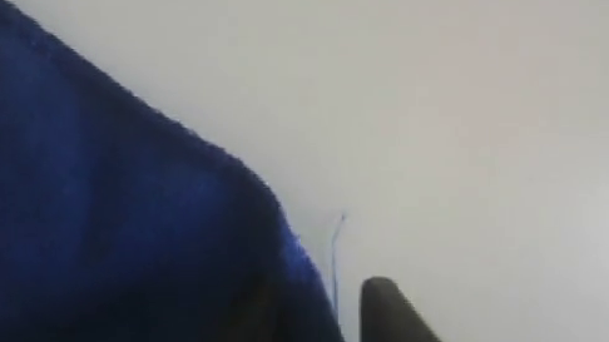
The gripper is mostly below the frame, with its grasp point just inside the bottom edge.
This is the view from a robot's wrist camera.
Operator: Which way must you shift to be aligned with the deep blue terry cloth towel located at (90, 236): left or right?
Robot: left
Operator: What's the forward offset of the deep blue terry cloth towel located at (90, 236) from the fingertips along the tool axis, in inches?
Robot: 0.6 in
